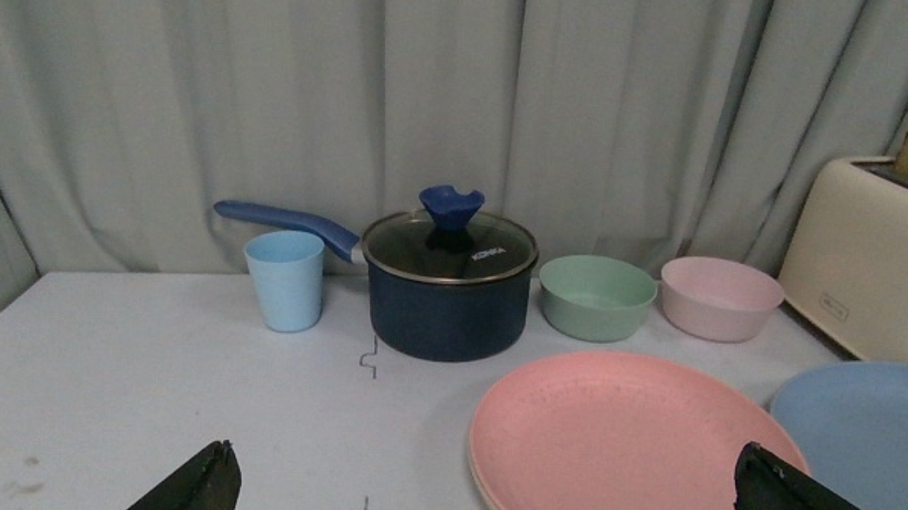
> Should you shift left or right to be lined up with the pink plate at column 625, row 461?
The pink plate at column 625, row 461? right.
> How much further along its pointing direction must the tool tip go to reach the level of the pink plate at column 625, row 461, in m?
Approximately 0.257 m.
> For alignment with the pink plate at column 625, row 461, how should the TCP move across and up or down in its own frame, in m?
You'd move 0.144 m to the right and 0.245 m down.
